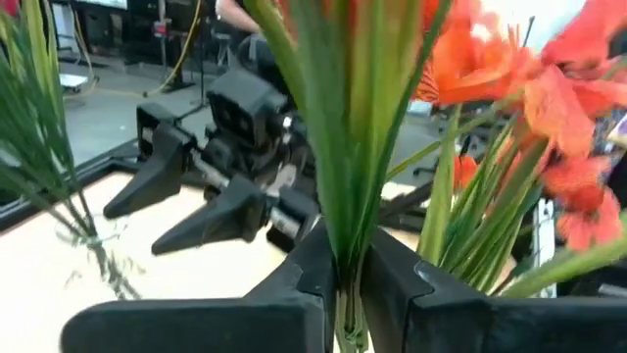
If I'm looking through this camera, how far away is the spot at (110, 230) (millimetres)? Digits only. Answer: 264
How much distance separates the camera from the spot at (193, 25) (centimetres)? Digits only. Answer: 370.9
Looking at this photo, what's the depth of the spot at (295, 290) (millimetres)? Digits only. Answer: 61
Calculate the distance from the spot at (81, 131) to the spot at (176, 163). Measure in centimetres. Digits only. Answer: 312.8
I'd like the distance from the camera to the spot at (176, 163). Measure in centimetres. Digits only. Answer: 25.9
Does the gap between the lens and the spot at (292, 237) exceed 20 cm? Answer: yep
